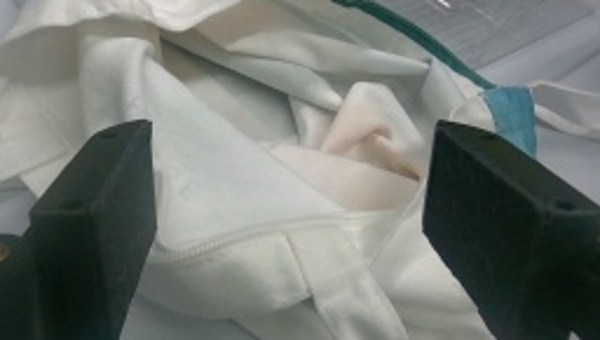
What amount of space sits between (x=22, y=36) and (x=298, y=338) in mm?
177

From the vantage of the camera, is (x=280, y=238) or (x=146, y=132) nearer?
(x=146, y=132)

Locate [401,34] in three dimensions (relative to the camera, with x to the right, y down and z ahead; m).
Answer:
(0.066, -0.089, 0.341)

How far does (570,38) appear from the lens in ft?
1.702

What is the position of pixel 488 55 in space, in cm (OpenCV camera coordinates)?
(16.1, -9.9, 45.1)

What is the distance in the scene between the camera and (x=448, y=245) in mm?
101

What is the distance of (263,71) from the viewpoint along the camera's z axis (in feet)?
1.046

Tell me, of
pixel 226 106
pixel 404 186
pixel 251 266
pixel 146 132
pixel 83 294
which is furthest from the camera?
pixel 226 106

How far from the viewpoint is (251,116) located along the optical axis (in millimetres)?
317

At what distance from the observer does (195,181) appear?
0.676ft

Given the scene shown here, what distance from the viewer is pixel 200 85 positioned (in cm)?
32.1

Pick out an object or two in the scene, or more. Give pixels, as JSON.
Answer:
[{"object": "white tote bag", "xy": [230, 113]}]

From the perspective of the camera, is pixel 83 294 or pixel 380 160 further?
pixel 380 160

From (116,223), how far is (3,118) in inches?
6.98

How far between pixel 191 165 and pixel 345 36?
0.165 metres

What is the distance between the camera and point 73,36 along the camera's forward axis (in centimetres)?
21.9

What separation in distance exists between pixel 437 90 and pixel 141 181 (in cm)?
26.4

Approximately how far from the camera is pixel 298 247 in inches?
7.25
